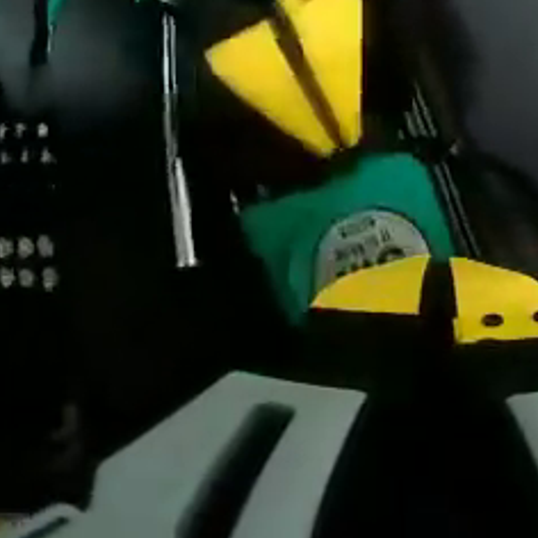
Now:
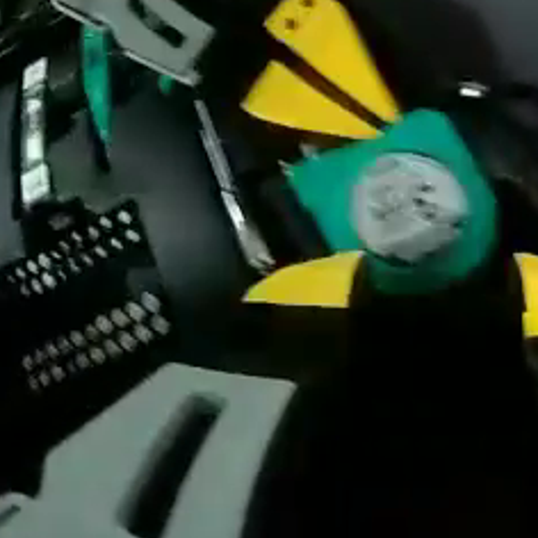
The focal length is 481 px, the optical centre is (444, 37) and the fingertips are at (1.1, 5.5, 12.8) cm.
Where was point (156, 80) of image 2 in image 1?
out of view
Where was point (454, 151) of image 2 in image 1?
[433, 219]
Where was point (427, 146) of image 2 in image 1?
[409, 207]
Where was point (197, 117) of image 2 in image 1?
[161, 47]
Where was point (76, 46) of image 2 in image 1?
out of view
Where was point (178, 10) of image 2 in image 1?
out of view
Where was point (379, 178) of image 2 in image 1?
[352, 236]
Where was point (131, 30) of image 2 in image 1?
out of view
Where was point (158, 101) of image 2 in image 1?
[122, 3]
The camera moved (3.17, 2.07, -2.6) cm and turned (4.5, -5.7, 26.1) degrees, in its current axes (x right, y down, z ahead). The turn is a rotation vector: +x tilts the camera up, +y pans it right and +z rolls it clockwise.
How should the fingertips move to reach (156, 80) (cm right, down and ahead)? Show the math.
In image 1: out of view, so can't triangulate
Depth: about 19.4 cm
Right of the camera: about -13.4 cm
Down from the camera: about 2.0 cm
From the fingertips = (right, down, depth) - fingertips = (-13.4, 2.0, 19.4) - (1.1, 5.5, 12.8) = (-14.5, -3.5, 6.6) cm
Between the fingers? no
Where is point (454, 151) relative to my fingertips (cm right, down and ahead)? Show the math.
In image 1: (433, 219)
Lens distortion: small
Corrected for the turn = (433, 219) rotated by (-4.5, 5.7, -26.1) degrees = (573, 239)
Shift in x = 573 - 454 = 119 px
Pixels from centre = 573 - 444 = 129 px
Depth = (focal length * move right - pixels from centre * move ahead) / shift = (481 * 3.17 - 129 * (-2.6)) / 119 = (1524.77 - (-335.4)) / 119 = 1860.17 / 119 = 15.6 cm
Right of the camera = (x - centre x) * depth / focal length = (454 - 444) * 15.6 / 481 = 0.3 cm
Down from the camera = (y - centre y) * depth / focal length = (151 - 37) * 15.6 / 481 = 3.7 cm
From the fingertips = (right, down, depth) - fingertips = (0.3, 3.7, 15.6) - (1.1, 5.5, 12.8) = (-0.8, -1.8, 2.8) cm
Between the fingers? no
